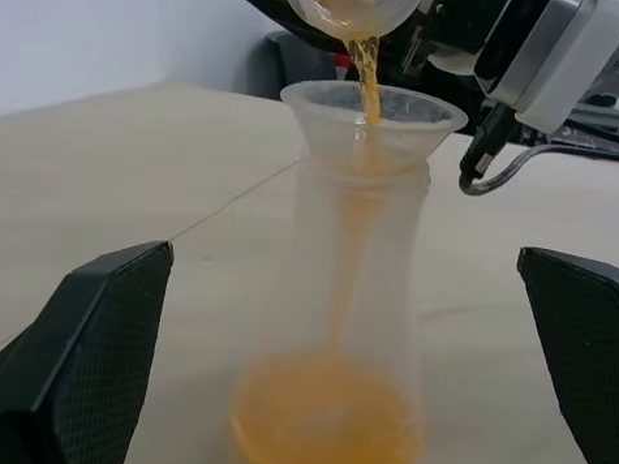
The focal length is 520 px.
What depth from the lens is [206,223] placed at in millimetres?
415

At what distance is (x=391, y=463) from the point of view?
216mm

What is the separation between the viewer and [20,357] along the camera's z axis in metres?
0.061

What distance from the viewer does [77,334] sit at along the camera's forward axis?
0.210ft

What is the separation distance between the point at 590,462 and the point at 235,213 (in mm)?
380

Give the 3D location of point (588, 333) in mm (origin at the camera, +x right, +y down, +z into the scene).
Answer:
(42, 15, 77)

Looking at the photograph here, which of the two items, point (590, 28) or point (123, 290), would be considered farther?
point (590, 28)

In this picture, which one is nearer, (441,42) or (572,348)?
(572,348)

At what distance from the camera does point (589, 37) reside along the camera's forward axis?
0.175m

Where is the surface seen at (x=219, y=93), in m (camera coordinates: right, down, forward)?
(-0.150, -0.233, 0.858)

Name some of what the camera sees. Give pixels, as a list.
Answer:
- orange liquid (364, 65)
- see-through funnel (373, 119)

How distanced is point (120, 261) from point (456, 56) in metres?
0.153

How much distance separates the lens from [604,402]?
7.3 centimetres

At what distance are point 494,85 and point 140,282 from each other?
0.154 metres

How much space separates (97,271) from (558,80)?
17.0cm

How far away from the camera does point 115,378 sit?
0.072 m

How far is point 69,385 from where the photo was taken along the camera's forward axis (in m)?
0.061
